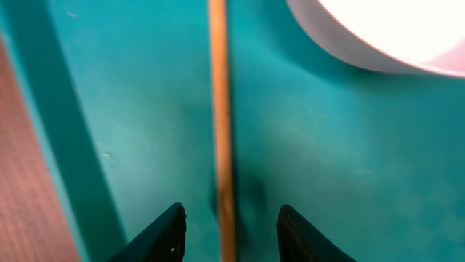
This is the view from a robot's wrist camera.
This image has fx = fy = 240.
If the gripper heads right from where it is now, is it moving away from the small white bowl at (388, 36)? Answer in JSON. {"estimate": false}
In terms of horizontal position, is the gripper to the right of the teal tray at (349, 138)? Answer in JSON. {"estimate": false}
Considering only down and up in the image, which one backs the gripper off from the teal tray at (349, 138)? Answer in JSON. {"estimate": "down"}
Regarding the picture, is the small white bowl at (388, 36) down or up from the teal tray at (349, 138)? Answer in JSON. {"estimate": "up"}
